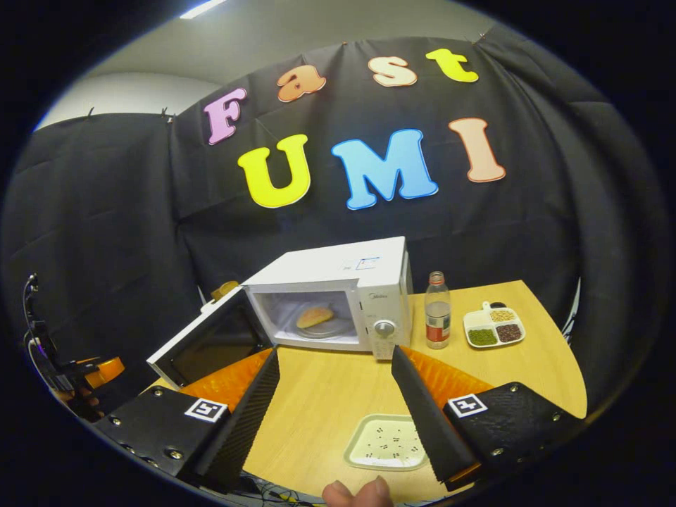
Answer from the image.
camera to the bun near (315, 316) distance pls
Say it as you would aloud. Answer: sixty-five centimetres
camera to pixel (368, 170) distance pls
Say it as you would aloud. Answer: seventy-one centimetres
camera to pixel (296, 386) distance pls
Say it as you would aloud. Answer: forty-four centimetres
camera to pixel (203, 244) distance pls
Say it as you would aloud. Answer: ninety-six centimetres
